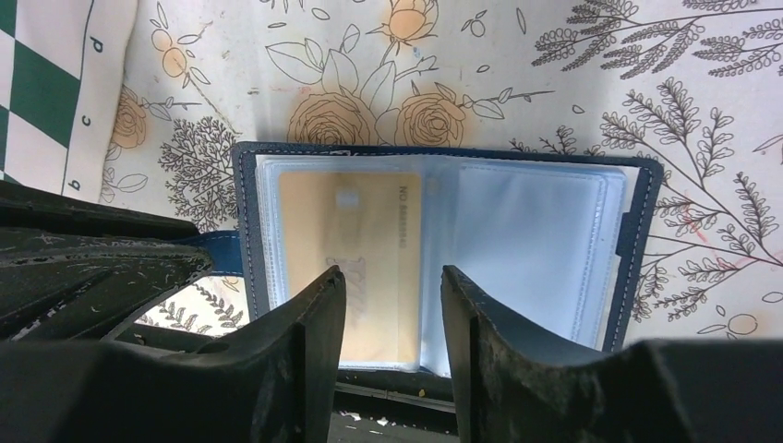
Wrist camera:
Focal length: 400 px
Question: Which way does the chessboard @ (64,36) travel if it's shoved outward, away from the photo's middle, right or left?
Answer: left

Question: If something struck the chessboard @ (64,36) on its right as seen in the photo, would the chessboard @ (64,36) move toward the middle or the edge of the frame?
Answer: the edge

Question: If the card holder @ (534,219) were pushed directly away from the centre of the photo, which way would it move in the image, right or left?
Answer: right

